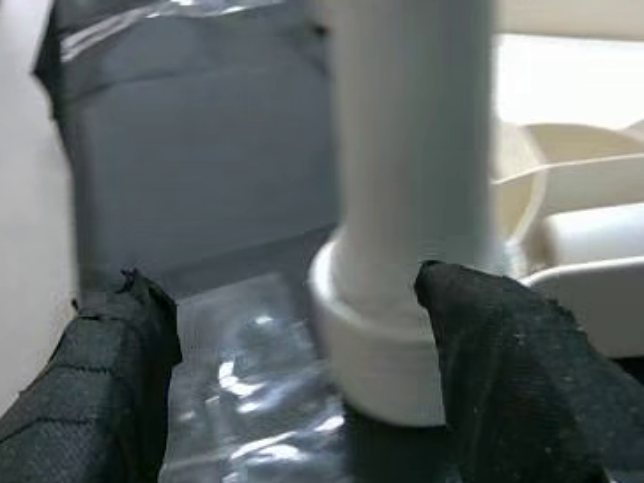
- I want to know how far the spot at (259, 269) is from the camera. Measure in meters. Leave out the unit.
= 0.255
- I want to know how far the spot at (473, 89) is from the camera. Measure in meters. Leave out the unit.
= 0.149
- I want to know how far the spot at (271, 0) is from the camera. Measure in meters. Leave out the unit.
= 0.522
